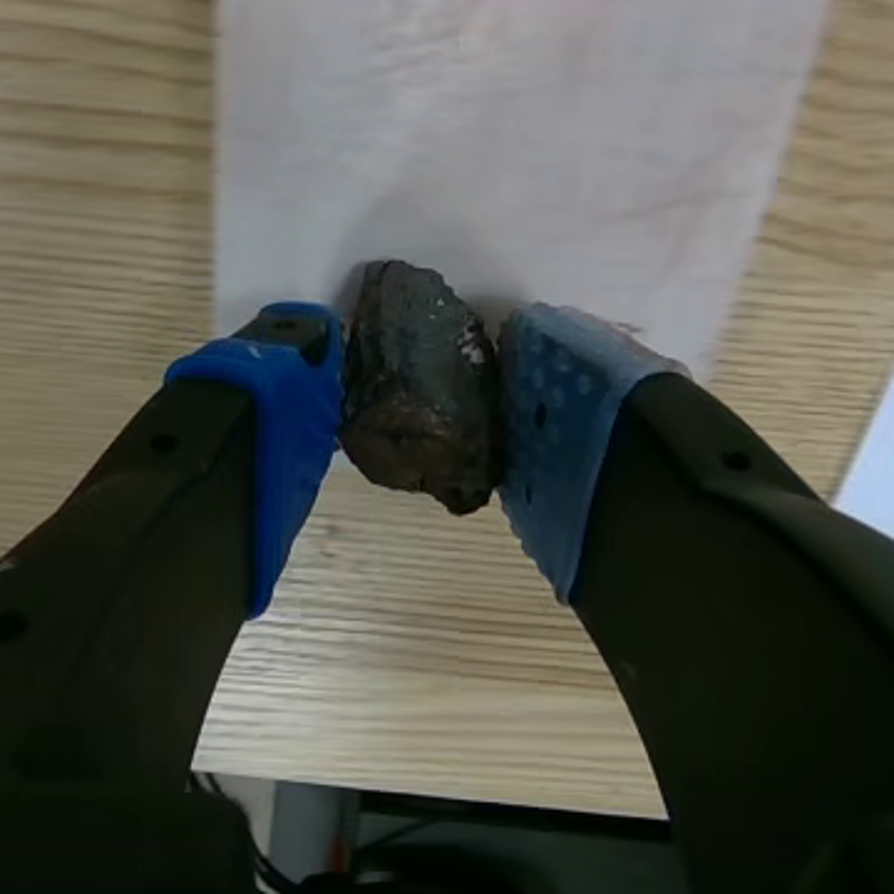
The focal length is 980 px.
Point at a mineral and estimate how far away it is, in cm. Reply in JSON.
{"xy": [418, 371], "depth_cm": 12.6}
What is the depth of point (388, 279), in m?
0.120
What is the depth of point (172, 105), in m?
0.116
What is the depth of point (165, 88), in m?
0.115
